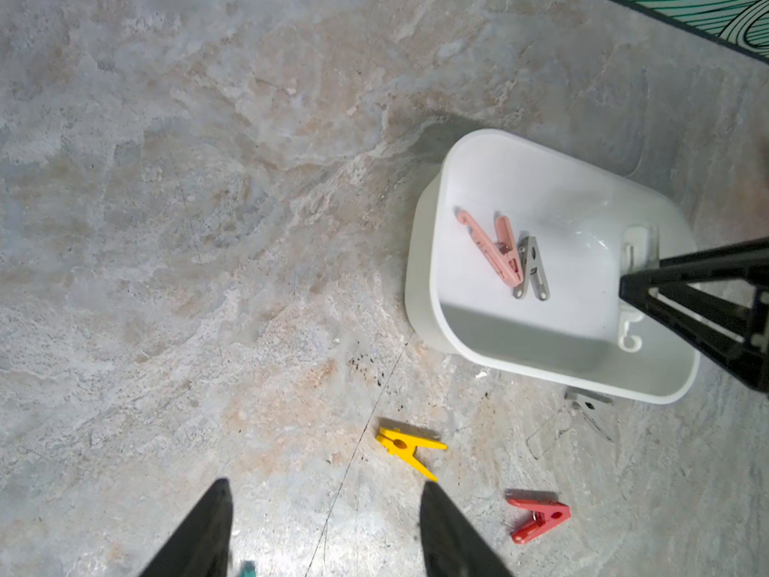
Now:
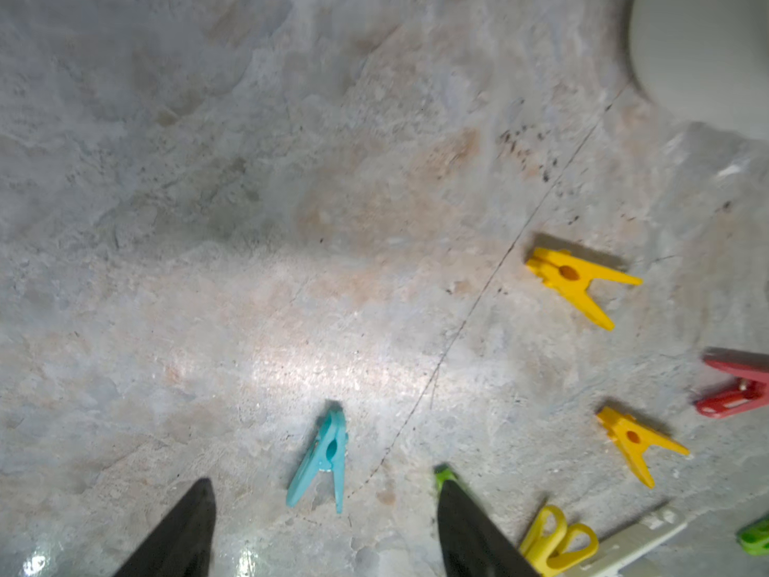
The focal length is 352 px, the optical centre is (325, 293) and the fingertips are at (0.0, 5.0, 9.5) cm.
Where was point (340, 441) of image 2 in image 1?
out of view
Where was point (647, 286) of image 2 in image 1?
[455, 448]
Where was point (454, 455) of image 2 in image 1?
out of view
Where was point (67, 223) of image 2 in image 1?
[55, 429]
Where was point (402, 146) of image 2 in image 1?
[291, 369]
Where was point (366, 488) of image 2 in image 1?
out of view
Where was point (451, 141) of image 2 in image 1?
[320, 365]
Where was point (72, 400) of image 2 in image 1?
out of view
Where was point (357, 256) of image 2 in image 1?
[264, 440]
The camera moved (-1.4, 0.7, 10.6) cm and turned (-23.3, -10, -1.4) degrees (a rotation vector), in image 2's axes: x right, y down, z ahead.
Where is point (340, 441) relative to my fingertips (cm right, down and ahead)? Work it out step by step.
In image 1: out of view, so can't triangulate
Depth by eye ≈ 18.5 cm
Right of the camera ≈ 0.8 cm
Down from the camera ≈ 7.3 cm
Offset = (right, down, depth) − fingertips = (0.8, 7.3, 18.5) − (0.0, 5.0, 9.5) = (0.8, 2.3, 9.0) cm
Would the fingertips close on that exact spot? no
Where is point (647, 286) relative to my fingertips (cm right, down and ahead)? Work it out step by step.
In image 1: (455, 448)
Lens distortion: small
With the camera's turn undone = (455, 448) rotated by (23.3, 10, 1.4) degrees = (513, 305)
Parallax in x = 513 − 647 = -134 px
Pixels from centre = 513 − 325 = 188 px
Depth = (focal length × move right − pixels from centre × move ahead) ÷ parallax = (352 × (-1.4) − 188 × 10.6) ÷ (-134) = (-492.8 − 1992.8) ÷ (-134) = -2485.6 ÷ (-134) = 18.5 cm
Right of the camera = (x − centre x) × depth ÷ focal length = (647 − 325) × 18.5 ÷ 352 = 16.9 cm
Down from the camera = (y − centre y) × depth ÷ focal length = (286 − 293) × 18.5 ÷ 352 = -0.4 cm
Offset = (right, down, depth) − fingertips = (16.9, -0.4, 18.5) − (0.0, 5.0, 9.5) = (16.9, -5.4, 9.0) cm
Would the fingertips close on that exact spot? no
